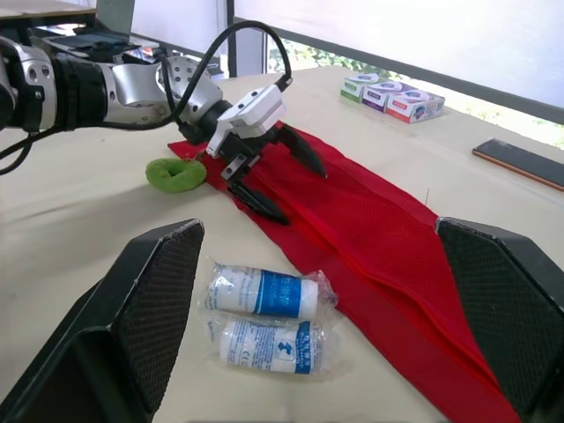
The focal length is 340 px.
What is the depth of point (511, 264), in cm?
6.8
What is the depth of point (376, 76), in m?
0.69
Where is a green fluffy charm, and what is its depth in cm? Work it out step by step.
Position in the image: (173, 175)
Edge pixels: (146, 175), (205, 175)
Span in pixels = 205 - 146 = 59 px
Actual span ≈ 6.7 cm
Depth = focal length · actual span / span in pixels = 340 · 6.7 / 59 = 38.6 cm
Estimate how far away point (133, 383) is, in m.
0.06
